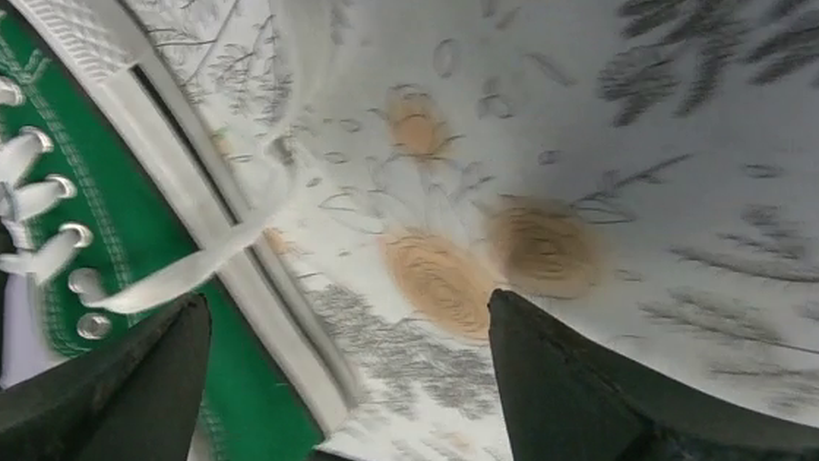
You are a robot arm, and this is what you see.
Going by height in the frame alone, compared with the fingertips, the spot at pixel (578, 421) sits lower.
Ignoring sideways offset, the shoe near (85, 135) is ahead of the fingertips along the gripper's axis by 7 cm.
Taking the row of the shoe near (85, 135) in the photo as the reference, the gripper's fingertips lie below it.
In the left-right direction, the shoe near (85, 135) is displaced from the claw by 8 cm left.
